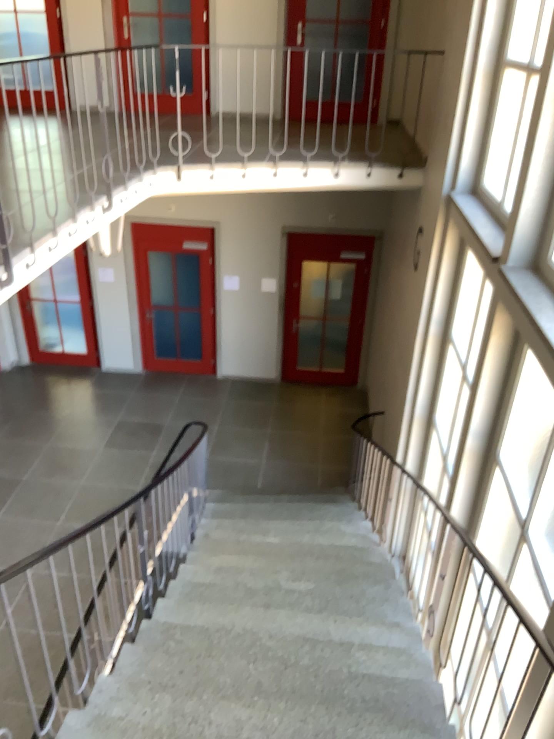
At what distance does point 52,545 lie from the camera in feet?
7.68

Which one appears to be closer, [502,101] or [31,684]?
[31,684]

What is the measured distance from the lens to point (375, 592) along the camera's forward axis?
13.8 ft

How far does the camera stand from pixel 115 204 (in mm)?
4418

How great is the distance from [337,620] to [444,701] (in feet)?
2.93

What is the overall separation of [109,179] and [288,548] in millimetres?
3077

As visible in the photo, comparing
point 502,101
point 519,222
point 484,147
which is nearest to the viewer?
point 519,222

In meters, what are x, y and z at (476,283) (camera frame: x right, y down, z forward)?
(1.44, -0.57, 4.47)

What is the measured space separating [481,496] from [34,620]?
8.62 feet

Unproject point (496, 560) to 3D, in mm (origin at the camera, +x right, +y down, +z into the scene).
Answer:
(1256, 1131, 3533)

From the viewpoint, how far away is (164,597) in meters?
3.84

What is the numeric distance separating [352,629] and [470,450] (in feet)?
4.28

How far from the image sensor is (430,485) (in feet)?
15.3

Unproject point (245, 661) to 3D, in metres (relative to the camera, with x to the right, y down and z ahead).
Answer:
(-0.16, 1.52, 3.15)

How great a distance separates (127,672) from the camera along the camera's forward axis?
2.89m

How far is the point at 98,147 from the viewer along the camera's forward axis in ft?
13.7

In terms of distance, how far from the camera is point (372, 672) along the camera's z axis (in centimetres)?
309

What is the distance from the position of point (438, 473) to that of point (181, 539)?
2013 mm

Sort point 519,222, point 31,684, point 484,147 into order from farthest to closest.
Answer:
point 484,147, point 519,222, point 31,684

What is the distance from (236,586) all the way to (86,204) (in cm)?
270

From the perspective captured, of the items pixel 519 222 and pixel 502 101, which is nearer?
pixel 519 222

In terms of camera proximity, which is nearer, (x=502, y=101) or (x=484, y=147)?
(x=502, y=101)

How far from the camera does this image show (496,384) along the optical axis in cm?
356
